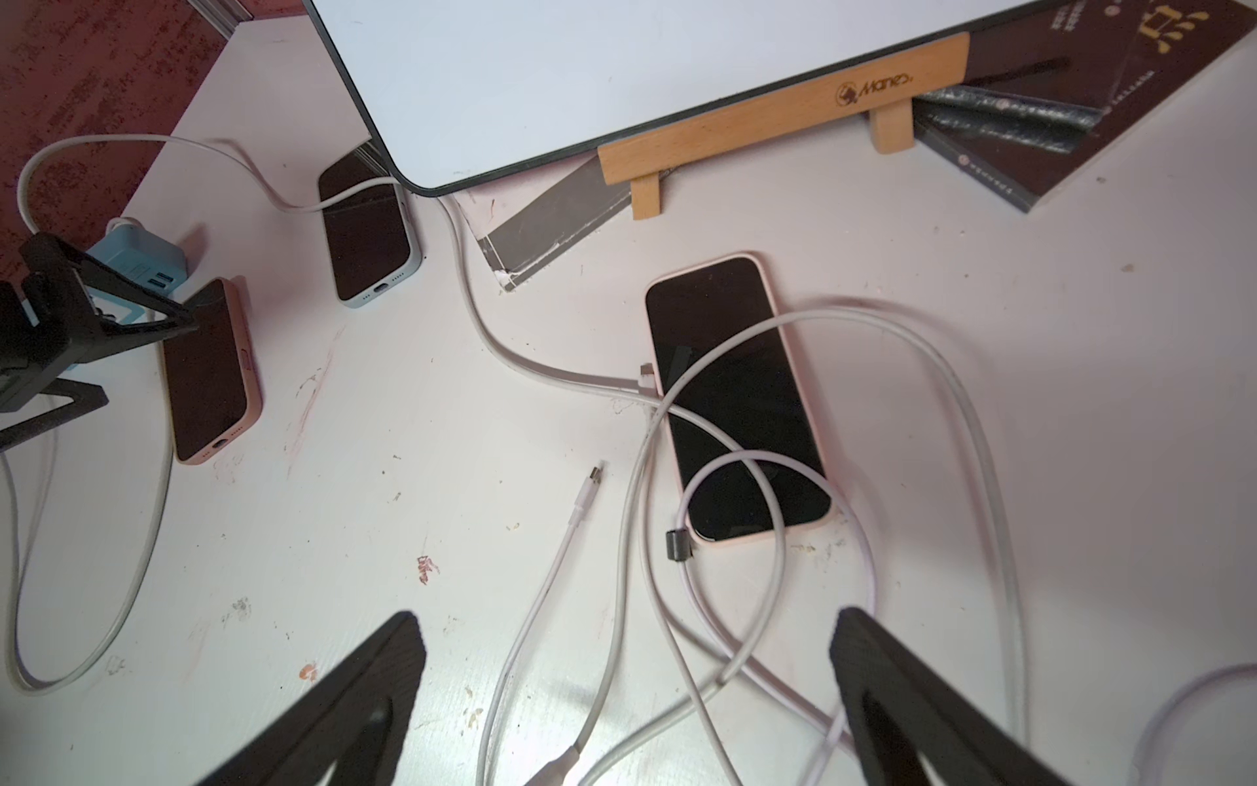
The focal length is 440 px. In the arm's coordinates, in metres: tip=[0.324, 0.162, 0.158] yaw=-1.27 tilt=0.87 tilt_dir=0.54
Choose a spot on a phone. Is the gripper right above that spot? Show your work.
Phone: at (207, 358)
Where the gripper would land: (700, 598)
Offset right in the picture ≈ -0.392 m
Offset up in the picture ≈ 0.161 m
Picture right, in the arm's axes = (cos(yaw), sin(yaw)) = (cos(-1.27), sin(-1.27)) = (0.296, -0.955)
Picture up, in the arm's axes = (-sin(yaw), cos(yaw)) = (0.955, 0.296)
Move = offset right × picture right + offset up × picture up = -0.392 × (0.296, -0.955) + 0.161 × (0.955, 0.296) = (0.038, 0.422) m
Target = tip + move = (0.324, 0.162) + (0.038, 0.422) = (0.362, 0.584) m
Length of the move = √(0.038² + 0.422²) = 0.424 m
Lined up (within 0.02 m)? 0.424 ≥ 0.02, so no
